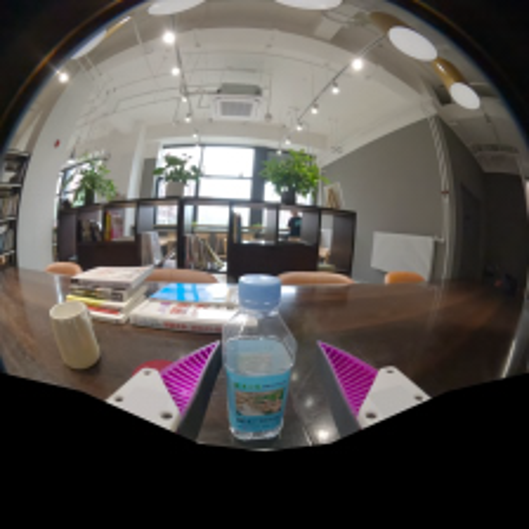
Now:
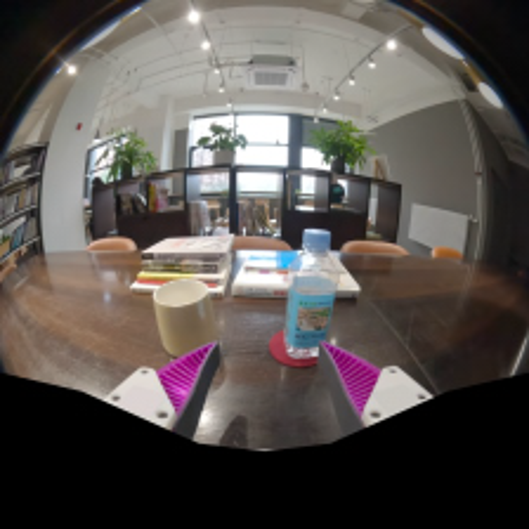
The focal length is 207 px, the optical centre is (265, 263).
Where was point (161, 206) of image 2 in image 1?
[116, 236]
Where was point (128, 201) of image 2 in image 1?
[87, 228]
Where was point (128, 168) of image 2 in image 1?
[90, 195]
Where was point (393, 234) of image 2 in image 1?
[348, 264]
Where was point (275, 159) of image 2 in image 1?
[237, 192]
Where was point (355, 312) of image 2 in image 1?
hidden
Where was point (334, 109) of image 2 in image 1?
[297, 141]
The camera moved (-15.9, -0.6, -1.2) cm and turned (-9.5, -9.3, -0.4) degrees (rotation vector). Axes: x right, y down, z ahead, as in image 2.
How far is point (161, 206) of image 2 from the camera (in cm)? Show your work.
Same point in image 1: (116, 236)
Lens distortion: too large to triangulate
Estimated depth ≈ 160.4 cm
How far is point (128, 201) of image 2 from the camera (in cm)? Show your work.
Same point in image 1: (87, 228)
Lens distortion: too large to triangulate
Estimated depth ≈ 153.0 cm
